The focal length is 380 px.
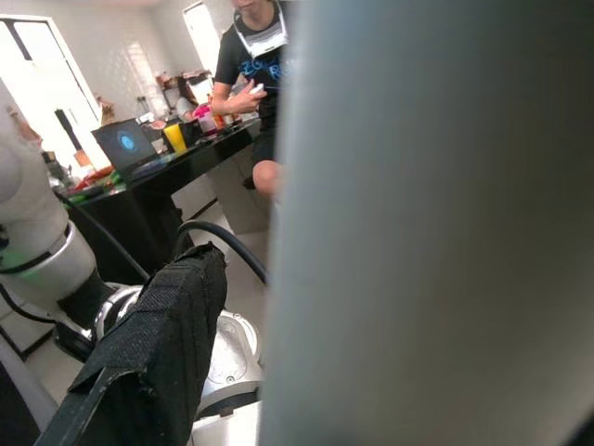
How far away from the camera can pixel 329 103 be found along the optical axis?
5.5cm

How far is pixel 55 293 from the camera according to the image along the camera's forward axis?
29.4 centimetres

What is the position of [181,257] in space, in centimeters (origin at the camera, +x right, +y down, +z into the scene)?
(-3.1, 1.0, 9.9)

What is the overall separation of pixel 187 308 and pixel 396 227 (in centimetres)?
4.6

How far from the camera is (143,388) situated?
6.2cm

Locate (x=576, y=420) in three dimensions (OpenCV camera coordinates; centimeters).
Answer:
(4.7, 3.4, 6.4)

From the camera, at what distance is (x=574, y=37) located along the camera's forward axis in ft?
0.159

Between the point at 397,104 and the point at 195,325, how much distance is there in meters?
0.059

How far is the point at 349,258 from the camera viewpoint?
5.7 centimetres

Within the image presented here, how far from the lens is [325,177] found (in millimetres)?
56

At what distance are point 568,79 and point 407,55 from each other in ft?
0.068

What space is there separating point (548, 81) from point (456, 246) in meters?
0.024

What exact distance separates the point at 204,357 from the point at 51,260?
10.04 inches

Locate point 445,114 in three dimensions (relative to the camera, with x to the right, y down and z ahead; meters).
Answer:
(0.021, -0.015, 0.054)

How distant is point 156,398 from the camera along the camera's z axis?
6.4 centimetres

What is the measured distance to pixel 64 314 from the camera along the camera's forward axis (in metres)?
0.307

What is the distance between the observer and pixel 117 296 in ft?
1.060
